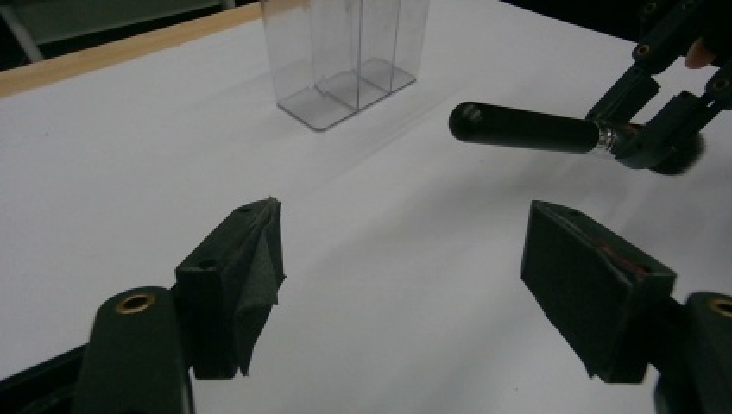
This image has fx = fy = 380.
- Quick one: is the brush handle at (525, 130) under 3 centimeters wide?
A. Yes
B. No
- A
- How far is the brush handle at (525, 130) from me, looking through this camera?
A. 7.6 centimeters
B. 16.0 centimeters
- B
